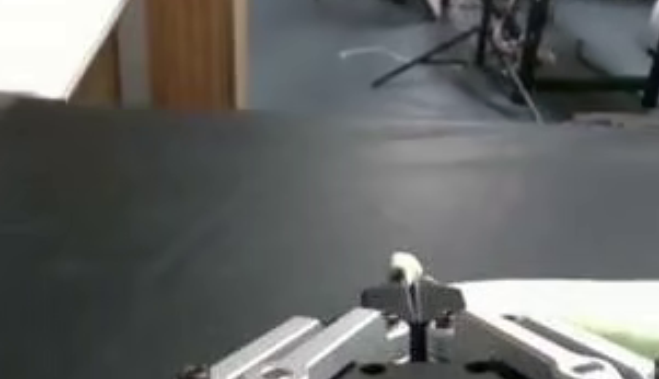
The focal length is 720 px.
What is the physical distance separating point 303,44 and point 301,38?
3.12 inches

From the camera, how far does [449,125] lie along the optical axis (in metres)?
0.55

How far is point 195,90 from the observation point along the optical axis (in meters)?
1.10

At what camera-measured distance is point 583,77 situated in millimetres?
2630

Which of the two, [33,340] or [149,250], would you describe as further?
[149,250]

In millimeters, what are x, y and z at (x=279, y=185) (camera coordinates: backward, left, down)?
(-471, 31, -4)

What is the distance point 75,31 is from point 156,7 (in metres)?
0.47

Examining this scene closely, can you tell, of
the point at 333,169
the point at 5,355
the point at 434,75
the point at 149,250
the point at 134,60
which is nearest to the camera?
the point at 5,355

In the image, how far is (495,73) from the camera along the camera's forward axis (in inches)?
105.38

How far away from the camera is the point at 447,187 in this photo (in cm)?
48.0

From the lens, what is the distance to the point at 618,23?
328.9 cm

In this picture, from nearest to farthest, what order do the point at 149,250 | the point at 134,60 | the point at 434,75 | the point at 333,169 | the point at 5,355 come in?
the point at 5,355
the point at 149,250
the point at 333,169
the point at 134,60
the point at 434,75

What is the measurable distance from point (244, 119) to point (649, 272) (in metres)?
0.30

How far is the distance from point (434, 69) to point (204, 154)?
2.28 metres

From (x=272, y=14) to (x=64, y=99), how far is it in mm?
2649

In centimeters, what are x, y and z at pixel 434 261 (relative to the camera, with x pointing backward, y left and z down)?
(-41.6, -6.1, 4.1)

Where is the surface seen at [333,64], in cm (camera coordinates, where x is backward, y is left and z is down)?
(-267.9, -2.1, -47.0)

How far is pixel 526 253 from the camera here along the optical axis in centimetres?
42.7

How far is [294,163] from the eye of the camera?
49.2cm

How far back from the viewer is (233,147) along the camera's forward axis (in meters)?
0.51

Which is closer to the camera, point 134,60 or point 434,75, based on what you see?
point 134,60

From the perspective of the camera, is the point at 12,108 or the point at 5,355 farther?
the point at 12,108

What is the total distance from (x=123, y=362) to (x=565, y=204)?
0.29m
